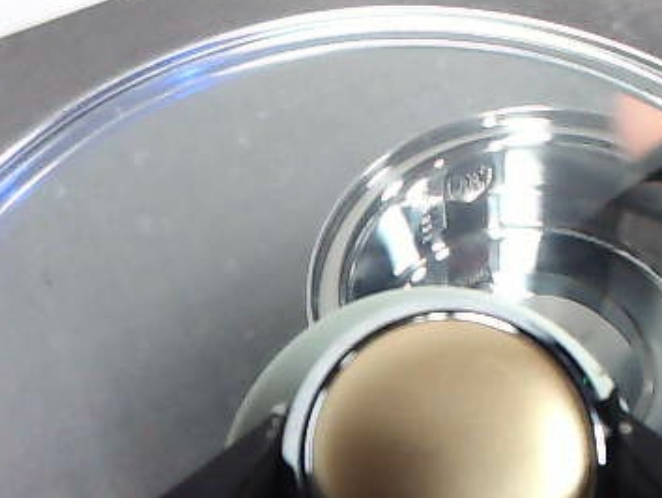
* **nearer the camera, the lid near (118, 296) or pixel (438, 480):** pixel (438, 480)
* **estimated depth of pixel (647, 124) (millimeters):** 216
* **measured depth of pixel (322, 439) (millimeters):** 110
* **distance from pixel (543, 409) to the lid near (118, 296) (millimeters):** 455
* **pixel (51, 330) camera distance (millimeters):** 549
